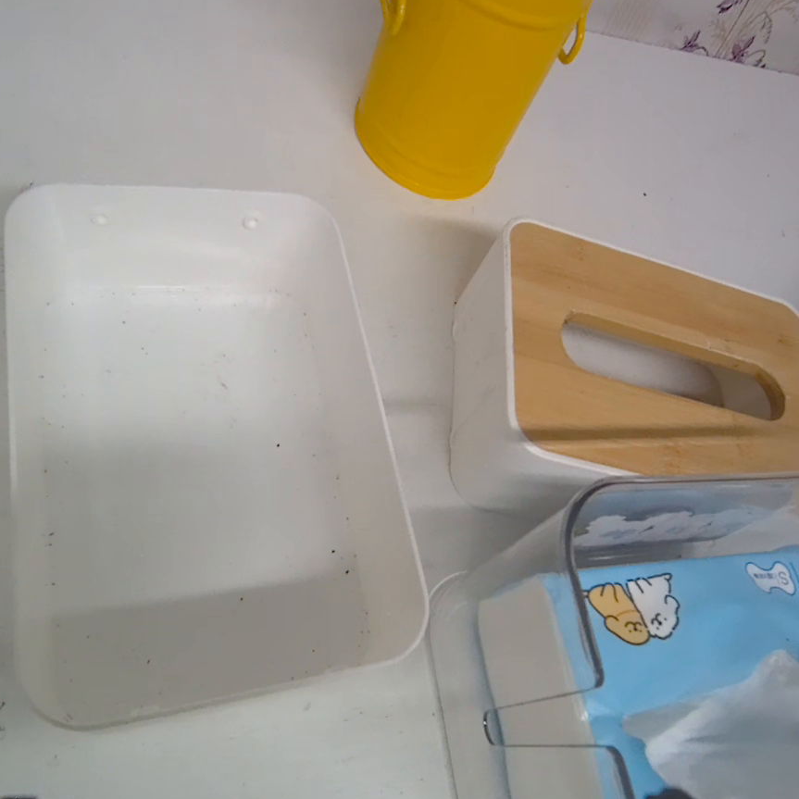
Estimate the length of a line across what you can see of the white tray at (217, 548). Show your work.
True size: about 18.8 cm
Opposite edges: (209, 190), (221, 699)
Size in the image = sqrt((221 - 209)^2 + (699 - 190)^2) = 509 px
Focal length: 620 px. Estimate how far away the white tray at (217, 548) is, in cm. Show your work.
Depth = focal length * true size / size in the image = 620 * 18.8 / 509 = 22.9 cm
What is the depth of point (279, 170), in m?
0.342
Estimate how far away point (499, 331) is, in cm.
27.3
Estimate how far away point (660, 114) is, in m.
0.468
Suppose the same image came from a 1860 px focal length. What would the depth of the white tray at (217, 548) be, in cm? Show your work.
Depth = focal length * true size / size in the image = 1860 * 18.8 / 509 = 68.7 cm
